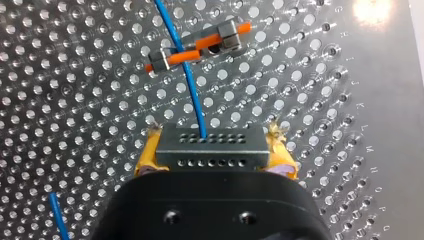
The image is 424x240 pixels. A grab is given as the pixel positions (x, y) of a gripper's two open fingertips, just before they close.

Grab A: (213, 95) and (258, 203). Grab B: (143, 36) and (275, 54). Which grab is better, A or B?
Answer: B

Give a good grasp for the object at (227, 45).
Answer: [[194, 8], [218, 81]]

